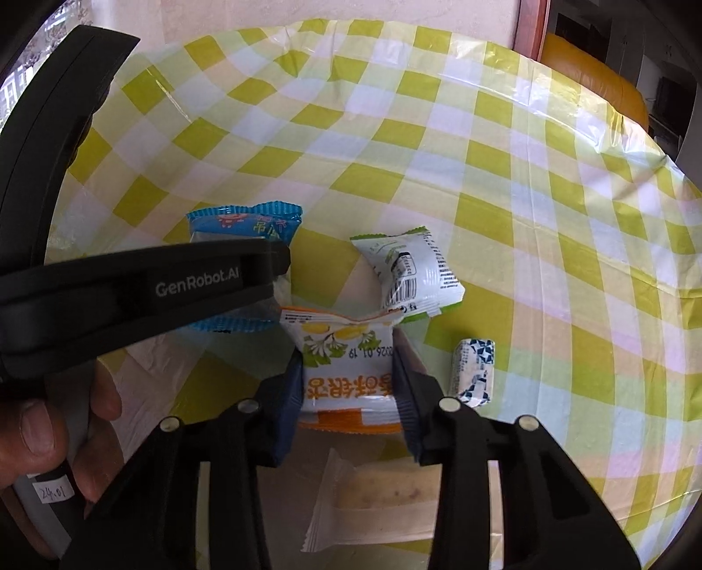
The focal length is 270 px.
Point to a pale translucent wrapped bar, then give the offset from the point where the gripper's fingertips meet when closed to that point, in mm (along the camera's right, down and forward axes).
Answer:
(377, 504), offset (10, 52, -44)

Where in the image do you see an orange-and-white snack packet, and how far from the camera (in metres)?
(347, 373), 0.107 metres

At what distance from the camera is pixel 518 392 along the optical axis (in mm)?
128

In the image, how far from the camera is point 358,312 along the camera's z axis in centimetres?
15.9

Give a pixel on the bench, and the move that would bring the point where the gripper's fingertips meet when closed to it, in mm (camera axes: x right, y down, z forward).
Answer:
[549, 219], offset (206, -108, 89)

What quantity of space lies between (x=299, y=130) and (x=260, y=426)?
0.328m

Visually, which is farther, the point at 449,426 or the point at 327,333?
the point at 327,333

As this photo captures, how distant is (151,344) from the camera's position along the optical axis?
0.142m

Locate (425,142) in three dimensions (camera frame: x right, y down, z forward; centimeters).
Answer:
(9.0, -17.4, 27.9)

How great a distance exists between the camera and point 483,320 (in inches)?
6.16

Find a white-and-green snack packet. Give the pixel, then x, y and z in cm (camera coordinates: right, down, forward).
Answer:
(413, 272), at (3.3, -0.9, 13.8)

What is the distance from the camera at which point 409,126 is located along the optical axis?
293 mm

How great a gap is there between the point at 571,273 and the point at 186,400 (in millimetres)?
306

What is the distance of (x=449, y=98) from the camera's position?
293mm

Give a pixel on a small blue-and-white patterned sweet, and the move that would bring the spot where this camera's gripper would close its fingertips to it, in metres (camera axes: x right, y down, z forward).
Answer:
(474, 371), offset (0.063, 0.006, -0.006)

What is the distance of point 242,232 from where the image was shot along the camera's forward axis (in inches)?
5.35

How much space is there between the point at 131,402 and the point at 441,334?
0.654 ft

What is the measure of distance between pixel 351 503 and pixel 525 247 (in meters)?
0.224

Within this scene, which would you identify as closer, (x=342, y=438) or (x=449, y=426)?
(x=449, y=426)

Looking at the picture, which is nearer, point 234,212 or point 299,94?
point 234,212

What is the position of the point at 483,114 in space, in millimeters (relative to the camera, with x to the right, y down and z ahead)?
(185, -242, 283)

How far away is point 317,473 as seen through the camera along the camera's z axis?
10.7 cm
